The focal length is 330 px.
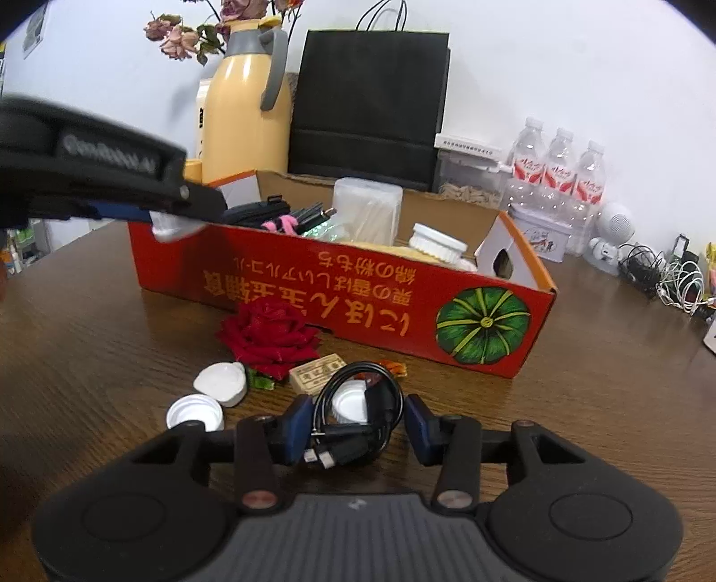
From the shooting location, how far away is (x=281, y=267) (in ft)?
0.679

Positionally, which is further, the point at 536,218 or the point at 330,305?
the point at 536,218

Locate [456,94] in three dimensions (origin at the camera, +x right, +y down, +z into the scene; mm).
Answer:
(180, -420, 488)

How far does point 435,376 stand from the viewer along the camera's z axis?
208 mm

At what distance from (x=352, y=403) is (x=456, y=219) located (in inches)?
12.09

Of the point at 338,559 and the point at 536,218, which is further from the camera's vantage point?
the point at 536,218

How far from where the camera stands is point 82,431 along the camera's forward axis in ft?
0.429

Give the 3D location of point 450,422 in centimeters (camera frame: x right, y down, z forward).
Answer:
(2.8, 3.0, 9.6)

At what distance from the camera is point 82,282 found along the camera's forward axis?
0.258m

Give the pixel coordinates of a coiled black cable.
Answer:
(358,421)

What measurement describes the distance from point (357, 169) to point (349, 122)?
0.083 metres

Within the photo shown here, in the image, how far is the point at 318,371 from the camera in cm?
18.1

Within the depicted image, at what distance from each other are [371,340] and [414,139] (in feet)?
1.270

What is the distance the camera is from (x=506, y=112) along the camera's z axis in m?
0.475

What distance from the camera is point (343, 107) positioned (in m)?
0.467

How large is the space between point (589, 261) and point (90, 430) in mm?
714

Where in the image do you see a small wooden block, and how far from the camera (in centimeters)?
(317, 373), 18.1 centimeters

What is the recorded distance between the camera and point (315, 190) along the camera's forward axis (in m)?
0.398

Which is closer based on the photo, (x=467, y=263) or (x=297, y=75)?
(x=467, y=263)
